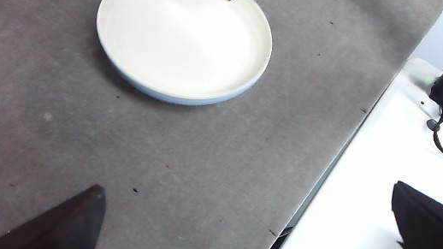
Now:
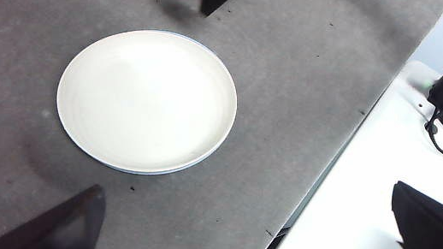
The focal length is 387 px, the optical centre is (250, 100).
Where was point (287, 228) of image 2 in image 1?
[291, 228]
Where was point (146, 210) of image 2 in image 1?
[149, 212]
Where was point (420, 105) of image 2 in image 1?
[422, 103]
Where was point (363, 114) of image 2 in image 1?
[364, 112]
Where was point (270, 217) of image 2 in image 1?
[273, 217]
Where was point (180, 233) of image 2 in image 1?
[184, 234]
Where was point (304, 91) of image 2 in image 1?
[306, 90]
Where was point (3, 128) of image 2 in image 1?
[6, 132]
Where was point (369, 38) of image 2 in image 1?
[370, 36]
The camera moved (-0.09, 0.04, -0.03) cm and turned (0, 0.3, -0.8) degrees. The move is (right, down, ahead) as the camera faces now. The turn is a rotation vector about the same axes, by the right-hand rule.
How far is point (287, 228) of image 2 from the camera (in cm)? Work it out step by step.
In image 1: (291, 228)
Lens distortion: small
Corrected for the turn = (291, 228) rotated by (0, -0.3, 0.8) degrees = (287, 228)
Shift in x = 287 - 287 = 0 px, too small to triangulate
Depth by eye ≈ 44.4 cm
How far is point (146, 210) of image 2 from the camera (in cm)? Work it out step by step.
In image 1: (149, 212)
Lens distortion: small
Corrected for the turn = (149, 212) rotated by (0, -0.3, 0.8) degrees = (145, 211)
Shift in x = 145 - 146 = -1 px, too small to triangulate
Depth by eye ≈ 41.7 cm
